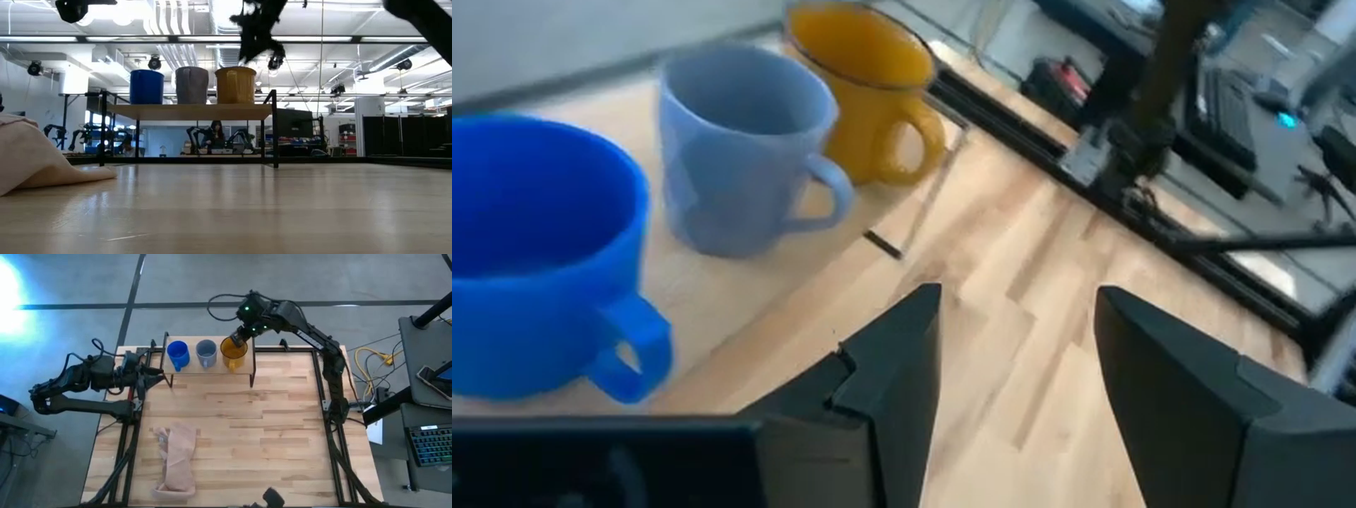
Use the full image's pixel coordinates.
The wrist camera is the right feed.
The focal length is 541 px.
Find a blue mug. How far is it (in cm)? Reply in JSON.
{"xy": [527, 260], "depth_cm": 23.7}
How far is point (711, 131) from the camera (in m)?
0.235
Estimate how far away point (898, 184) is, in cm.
44.4
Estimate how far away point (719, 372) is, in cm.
43.3
